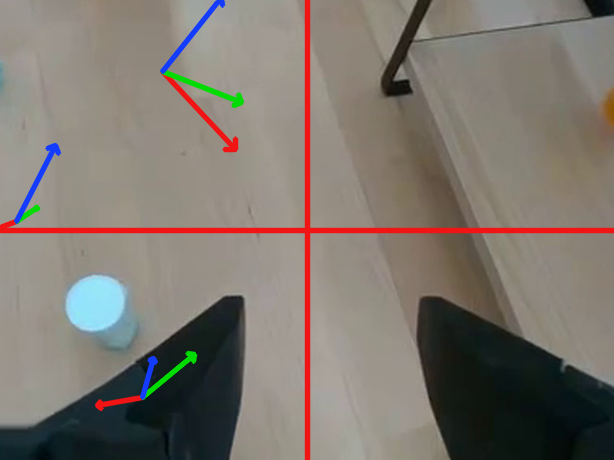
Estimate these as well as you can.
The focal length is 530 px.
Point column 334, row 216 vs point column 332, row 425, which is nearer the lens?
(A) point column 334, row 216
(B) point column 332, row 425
(B) point column 332, row 425
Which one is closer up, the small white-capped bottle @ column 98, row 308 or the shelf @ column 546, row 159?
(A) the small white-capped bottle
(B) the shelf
(A) the small white-capped bottle
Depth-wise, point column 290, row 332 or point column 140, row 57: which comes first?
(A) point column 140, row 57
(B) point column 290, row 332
(B) point column 290, row 332
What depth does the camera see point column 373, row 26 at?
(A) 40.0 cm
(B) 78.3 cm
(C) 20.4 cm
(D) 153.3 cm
(A) 40.0 cm
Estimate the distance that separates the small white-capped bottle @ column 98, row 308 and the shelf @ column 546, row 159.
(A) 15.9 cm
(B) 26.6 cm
(B) 26.6 cm
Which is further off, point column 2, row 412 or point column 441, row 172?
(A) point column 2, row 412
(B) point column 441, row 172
(B) point column 441, row 172
